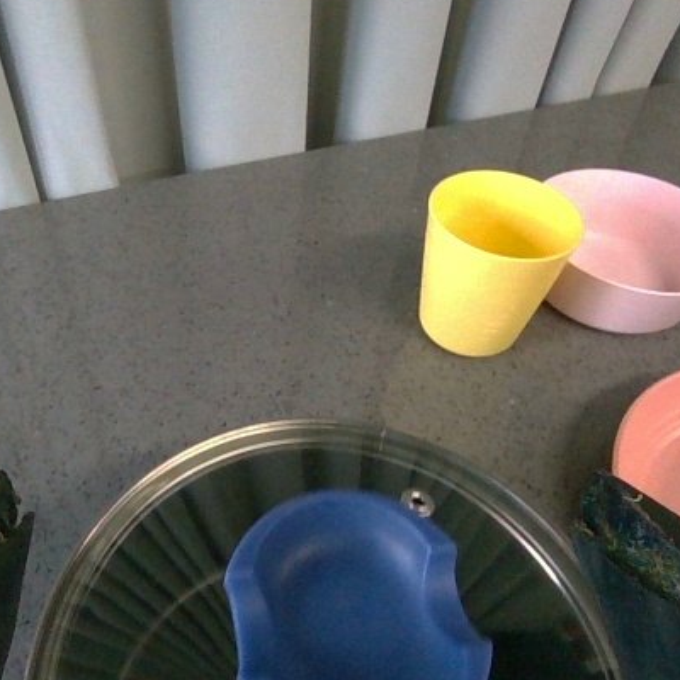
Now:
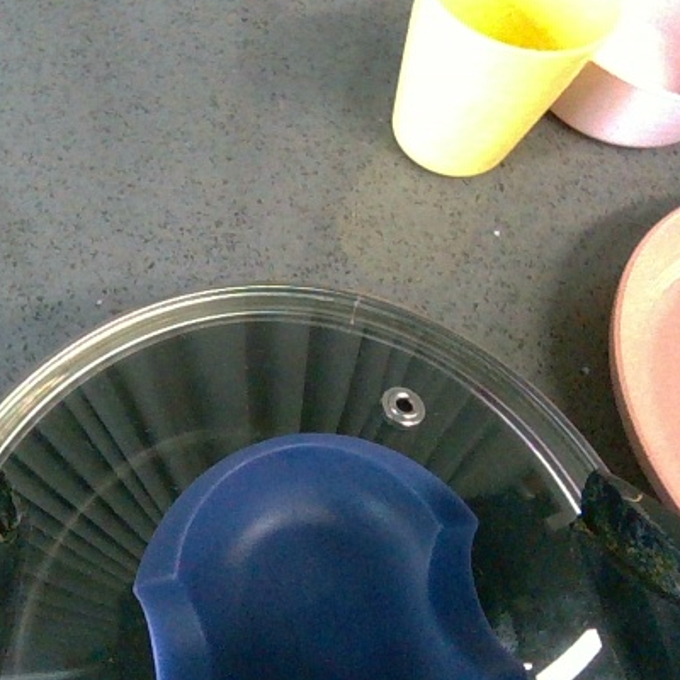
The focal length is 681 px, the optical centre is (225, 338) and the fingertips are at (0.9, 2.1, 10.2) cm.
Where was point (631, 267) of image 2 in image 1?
[626, 423]
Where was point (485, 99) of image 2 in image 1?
[486, 294]
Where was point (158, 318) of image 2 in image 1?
[227, 445]
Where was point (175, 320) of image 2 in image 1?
[241, 446]
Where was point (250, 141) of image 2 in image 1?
[304, 330]
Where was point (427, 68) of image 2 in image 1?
[440, 273]
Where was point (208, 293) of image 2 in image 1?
[266, 425]
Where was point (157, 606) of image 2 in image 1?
[238, 591]
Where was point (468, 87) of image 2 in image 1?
[471, 285]
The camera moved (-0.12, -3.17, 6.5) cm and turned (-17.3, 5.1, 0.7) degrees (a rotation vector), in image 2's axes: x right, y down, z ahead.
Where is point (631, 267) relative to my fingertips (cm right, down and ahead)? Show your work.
In image 1: (626, 423)
Lens distortion: small
With the camera's turn undone = (626, 423) rotated by (17.3, -5.1, -0.7) degrees = (551, 212)
Shift in x = 551 - 631 = -80 px
Pixels from centre = 551 - 225 = 326 px
Depth = (focal length * move right - pixels from centre * move ahead) / shift = (681 * (-0.12) - 326 * 6.5) / (-80) = (-81.72 - 2119) / (-80) = -2200.72 / (-80) = 27.5 cm
Right of the camera: about 16.6 cm
Down from the camera: about -2.9 cm
From the fingertips = (right, down, depth) - fingertips = (16.6, -2.9, 27.5) - (0.9, 2.1, 10.2) = (15.7, -5.0, 17.3) cm
Between the fingers? no
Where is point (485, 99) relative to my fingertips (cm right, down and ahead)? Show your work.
In image 1: (486, 294)
Lens distortion: small
With the camera's turn undone = (486, 294) rotated by (17.3, -5.1, -0.7) degrees = (431, 78)
Shift in x = 431 - 485 = -54 px
Pixels from centre = 431 - 225 = 206 px
Depth = (focal length * move right - pixels from centre * move ahead) / shift = (681 * (-0.12) - 206 * 6.5) / (-54) = (-81.72 - 1339) / (-54) = -1420.72 / (-54) = 26.3 cm
Right of the camera = (x - centre x) * depth / focal length = (485 - 225) * 26.3 / 681 = 10.0 cm
Down from the camera = (y - centre y) * depth / focal length = (99 - 338) * 26.3 / 681 = -9.2 cm
From the fingertips = (right, down, depth) - fingertips = (10.0, -9.2, 26.3) - (0.9, 2.1, 10.2) = (9.1, -11.3, 16.1) cm
Between the fingers? no
